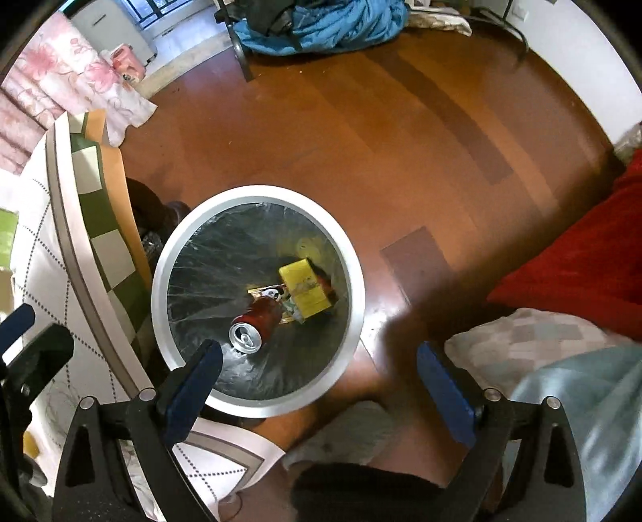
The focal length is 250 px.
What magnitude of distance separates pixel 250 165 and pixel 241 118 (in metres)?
0.189

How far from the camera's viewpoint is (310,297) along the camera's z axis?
17.48 inches

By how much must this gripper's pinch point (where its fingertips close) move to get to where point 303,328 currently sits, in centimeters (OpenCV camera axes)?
(-2.9, 6.1, 29.7)

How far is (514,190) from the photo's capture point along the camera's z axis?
48.7 cm

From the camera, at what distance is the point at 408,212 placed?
1.684 ft

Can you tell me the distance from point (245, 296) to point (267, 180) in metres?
0.290

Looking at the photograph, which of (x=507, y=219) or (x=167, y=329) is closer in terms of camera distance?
(x=167, y=329)

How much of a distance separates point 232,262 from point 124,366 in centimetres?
22.4

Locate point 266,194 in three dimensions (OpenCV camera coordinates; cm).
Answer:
(-5.7, -8.4, 25.6)

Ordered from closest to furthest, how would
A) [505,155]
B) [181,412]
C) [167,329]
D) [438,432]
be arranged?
1. [181,412]
2. [167,329]
3. [438,432]
4. [505,155]

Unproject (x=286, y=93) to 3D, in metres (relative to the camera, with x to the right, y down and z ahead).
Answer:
(-0.098, -0.537, 0.598)

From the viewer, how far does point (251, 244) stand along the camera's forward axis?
1.173ft

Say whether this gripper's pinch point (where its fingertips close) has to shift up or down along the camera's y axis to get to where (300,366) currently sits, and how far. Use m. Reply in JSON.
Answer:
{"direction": "down", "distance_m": 0.086}

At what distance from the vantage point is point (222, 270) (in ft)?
1.180

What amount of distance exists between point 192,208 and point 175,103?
0.534 m

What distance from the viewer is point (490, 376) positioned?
0.183 meters

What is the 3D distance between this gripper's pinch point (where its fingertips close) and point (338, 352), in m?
0.114

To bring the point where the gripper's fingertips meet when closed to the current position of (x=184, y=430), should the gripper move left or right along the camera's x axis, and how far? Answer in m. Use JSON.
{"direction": "left", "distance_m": 0.049}

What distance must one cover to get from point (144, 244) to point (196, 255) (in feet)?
0.876

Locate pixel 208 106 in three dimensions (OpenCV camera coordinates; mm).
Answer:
(-370, -556, 631)

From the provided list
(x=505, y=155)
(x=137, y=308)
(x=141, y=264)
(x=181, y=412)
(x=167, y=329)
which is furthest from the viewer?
(x=505, y=155)

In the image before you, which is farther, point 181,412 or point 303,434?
point 303,434

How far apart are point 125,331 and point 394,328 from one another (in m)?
0.478

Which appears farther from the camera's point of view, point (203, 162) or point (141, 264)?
point (203, 162)

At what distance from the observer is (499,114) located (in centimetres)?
51.8

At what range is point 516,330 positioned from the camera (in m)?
0.197

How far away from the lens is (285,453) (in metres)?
0.462
